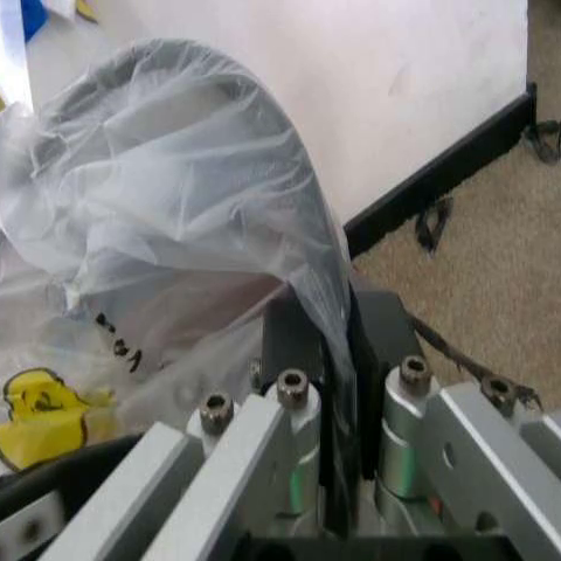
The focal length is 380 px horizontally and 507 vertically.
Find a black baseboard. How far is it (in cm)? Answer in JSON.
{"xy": [499, 133], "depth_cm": 52.6}
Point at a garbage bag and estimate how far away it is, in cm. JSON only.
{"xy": [153, 205], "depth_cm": 13.0}
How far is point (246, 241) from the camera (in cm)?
11.7
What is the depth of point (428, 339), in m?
0.449
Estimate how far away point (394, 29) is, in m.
0.424
